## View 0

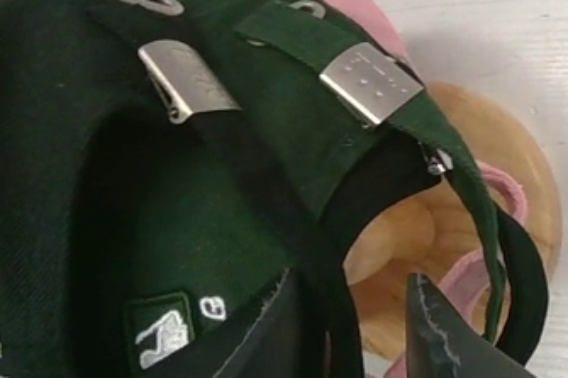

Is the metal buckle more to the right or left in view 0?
right
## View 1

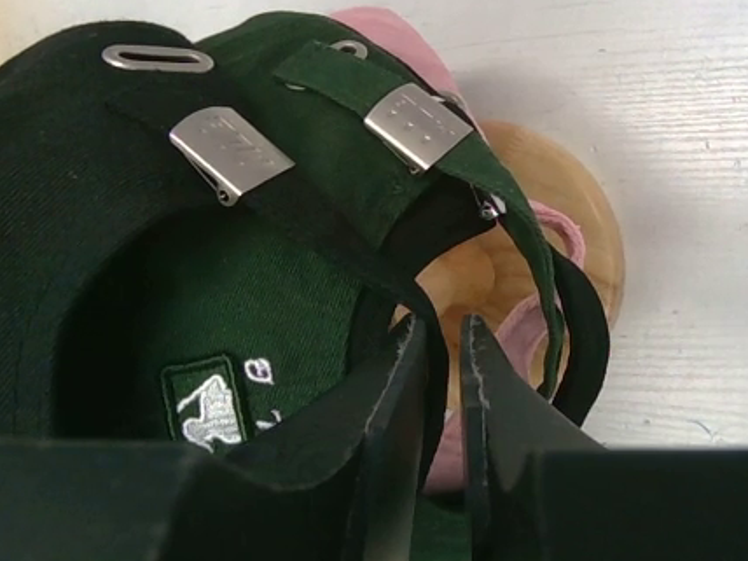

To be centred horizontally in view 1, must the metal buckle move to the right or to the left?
right
